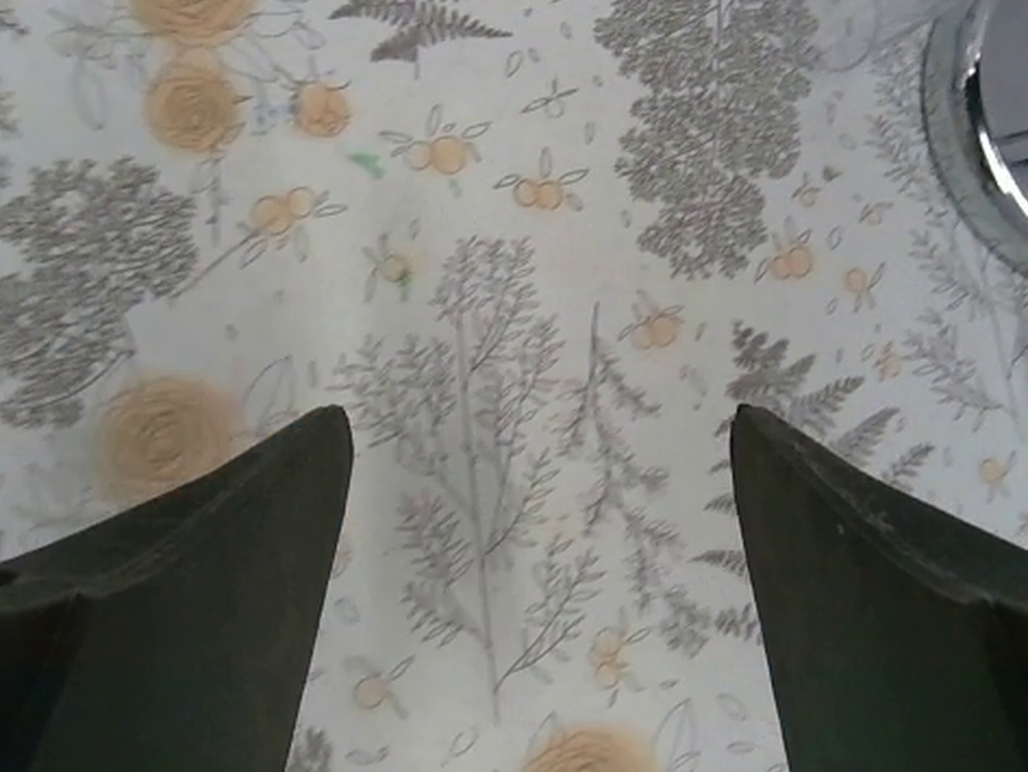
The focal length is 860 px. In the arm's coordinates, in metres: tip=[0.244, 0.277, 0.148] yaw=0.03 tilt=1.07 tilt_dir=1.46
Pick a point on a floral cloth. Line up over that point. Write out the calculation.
Floral cloth: pixel (474, 164)
Where the gripper would land: (447, 446)
Error right in the image ≈ 0.007 m
Error up in the image ≈ 0.094 m
Image right, in the arm's axes = (cos(yaw), sin(yaw)) = (cos(0.03), sin(0.03)) = (1.000, 0.030)
Image up, in the arm's axes = (-sin(yaw), cos(yaw)) = (-0.030, 1.000)
Move = error right × image right + error up × image up = 0.007 × (1.000, 0.030) + 0.094 × (-0.030, 1.000) = (0.004, 0.094) m
Goal = tip + move = (0.244, 0.277) + (0.004, 0.094) = (0.248, 0.371) m
Distance to move = √(0.004² + 0.094²) = 0.094 m
Lined up before the move (within 0.02 m)? 0.094 ≥ 0.02, so no
